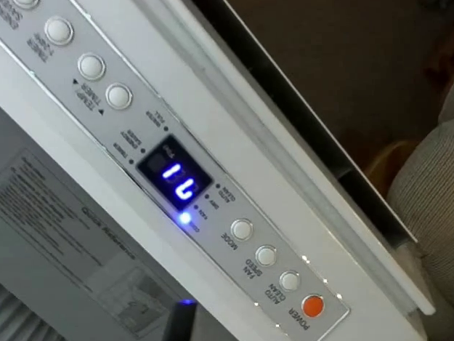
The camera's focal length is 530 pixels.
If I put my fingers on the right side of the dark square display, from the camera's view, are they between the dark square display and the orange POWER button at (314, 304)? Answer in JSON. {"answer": "yes"}
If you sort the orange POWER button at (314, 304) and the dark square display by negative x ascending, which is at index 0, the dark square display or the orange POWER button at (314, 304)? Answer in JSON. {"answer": "the orange POWER button"}
